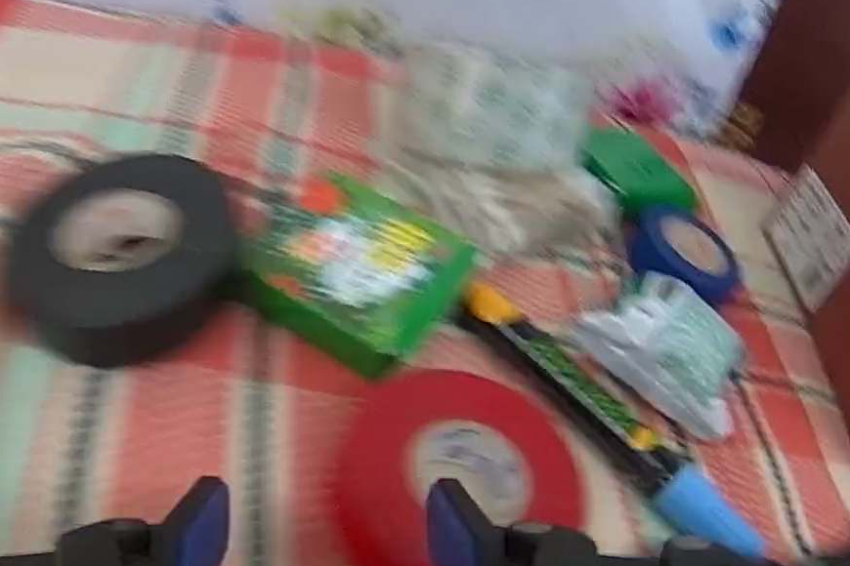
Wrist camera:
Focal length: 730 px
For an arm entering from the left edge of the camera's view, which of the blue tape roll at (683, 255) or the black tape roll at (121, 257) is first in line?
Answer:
the black tape roll
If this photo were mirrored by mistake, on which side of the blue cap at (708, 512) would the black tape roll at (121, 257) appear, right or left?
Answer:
right
